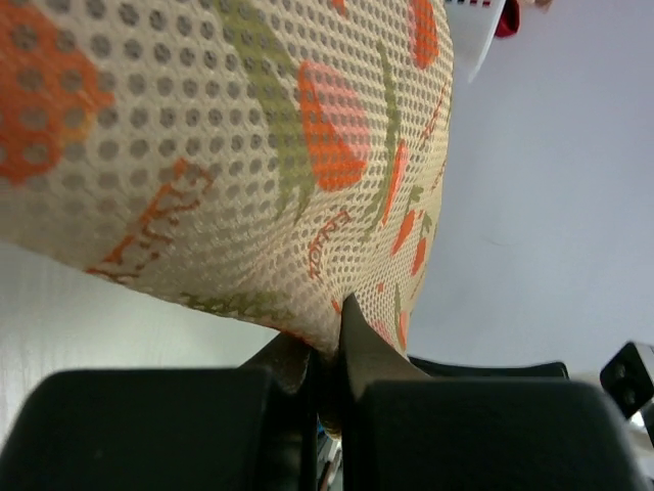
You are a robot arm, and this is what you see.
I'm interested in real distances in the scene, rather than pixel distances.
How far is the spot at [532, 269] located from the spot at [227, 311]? 0.738 metres
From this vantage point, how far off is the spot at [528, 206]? 0.693 metres
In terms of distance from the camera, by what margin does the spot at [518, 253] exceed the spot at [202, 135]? 0.653 metres
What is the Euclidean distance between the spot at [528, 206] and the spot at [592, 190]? 0.099 metres
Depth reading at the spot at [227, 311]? 0.086 metres
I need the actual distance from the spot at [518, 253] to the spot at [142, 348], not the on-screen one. 0.684 metres
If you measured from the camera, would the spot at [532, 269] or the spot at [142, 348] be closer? The spot at [142, 348]
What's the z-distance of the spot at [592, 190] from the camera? 0.659 metres
